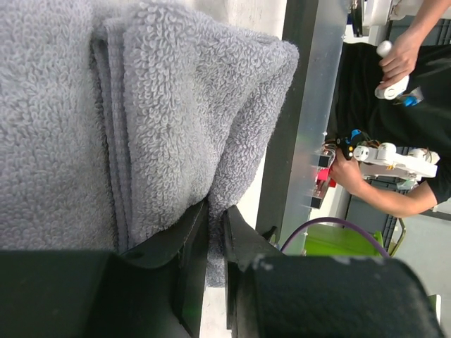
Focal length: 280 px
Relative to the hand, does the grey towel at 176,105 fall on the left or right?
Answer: left
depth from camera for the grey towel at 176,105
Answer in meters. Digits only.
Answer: 0.09
